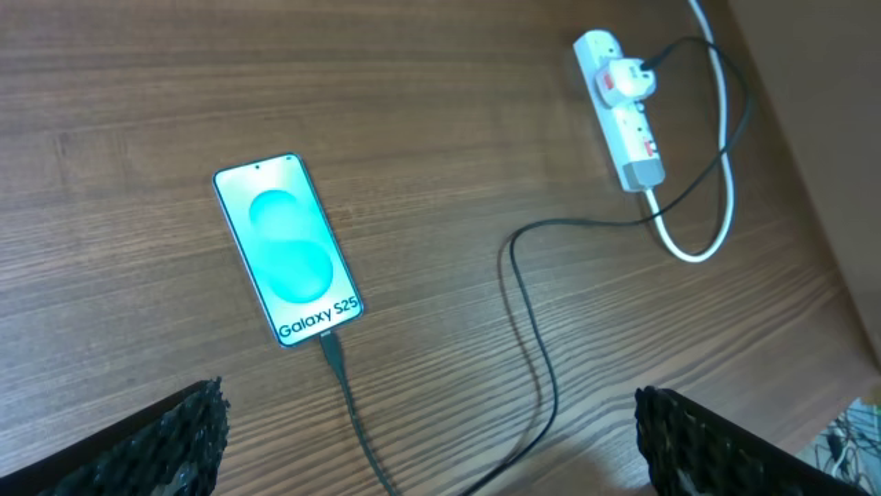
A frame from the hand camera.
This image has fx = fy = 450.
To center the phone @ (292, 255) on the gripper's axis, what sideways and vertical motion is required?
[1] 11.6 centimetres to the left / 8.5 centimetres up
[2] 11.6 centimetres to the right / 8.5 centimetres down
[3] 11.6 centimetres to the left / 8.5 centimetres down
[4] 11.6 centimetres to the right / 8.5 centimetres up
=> 3
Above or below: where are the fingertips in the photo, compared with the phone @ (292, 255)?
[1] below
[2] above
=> 1
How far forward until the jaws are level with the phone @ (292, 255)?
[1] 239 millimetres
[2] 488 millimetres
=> 1
